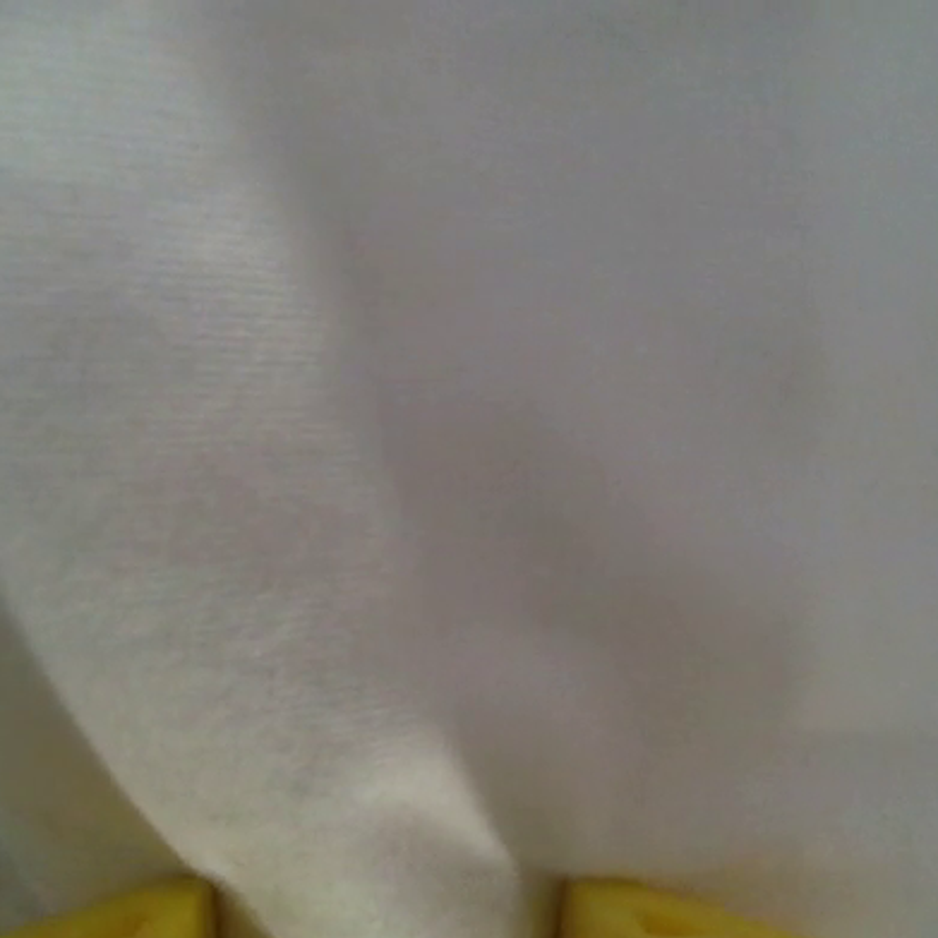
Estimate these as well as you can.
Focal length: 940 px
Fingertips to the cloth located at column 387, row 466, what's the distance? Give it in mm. 46 mm
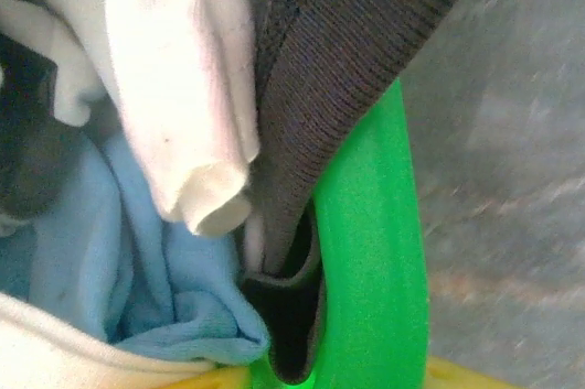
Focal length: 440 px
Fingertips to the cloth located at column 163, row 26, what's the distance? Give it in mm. 73 mm
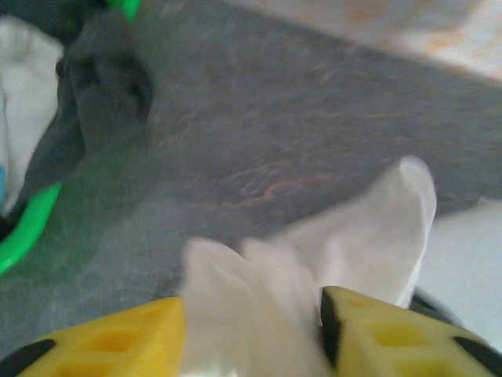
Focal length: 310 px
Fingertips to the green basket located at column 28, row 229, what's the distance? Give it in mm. 223 mm
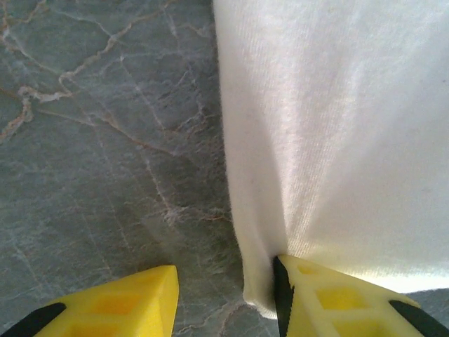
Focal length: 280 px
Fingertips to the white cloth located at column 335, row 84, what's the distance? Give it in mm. 69 mm
